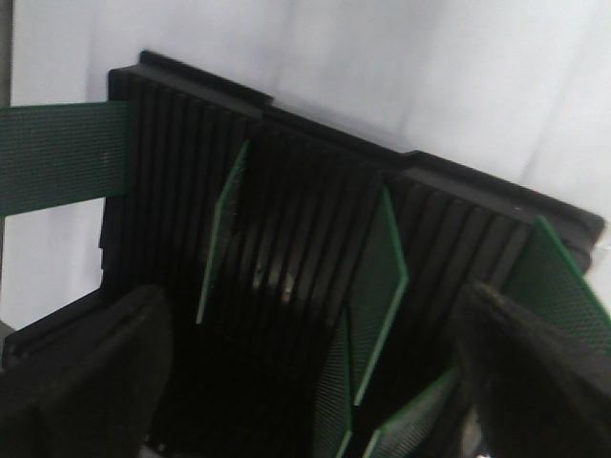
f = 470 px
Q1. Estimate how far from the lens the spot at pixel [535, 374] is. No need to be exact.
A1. Approximately 79 millimeters

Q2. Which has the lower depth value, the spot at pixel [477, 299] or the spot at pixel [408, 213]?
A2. The spot at pixel [477, 299]

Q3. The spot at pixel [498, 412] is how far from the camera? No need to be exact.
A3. Approximately 89 millimeters

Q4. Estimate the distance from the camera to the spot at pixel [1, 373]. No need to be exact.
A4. Approximately 73 millimeters

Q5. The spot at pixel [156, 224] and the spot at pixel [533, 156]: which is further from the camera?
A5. The spot at pixel [156, 224]

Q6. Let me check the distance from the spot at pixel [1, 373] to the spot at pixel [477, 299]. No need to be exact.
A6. Approximately 88 millimeters

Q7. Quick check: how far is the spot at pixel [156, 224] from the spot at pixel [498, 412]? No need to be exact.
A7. Approximately 239 millimeters

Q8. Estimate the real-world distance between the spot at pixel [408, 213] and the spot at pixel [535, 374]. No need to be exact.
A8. Approximately 146 millimeters

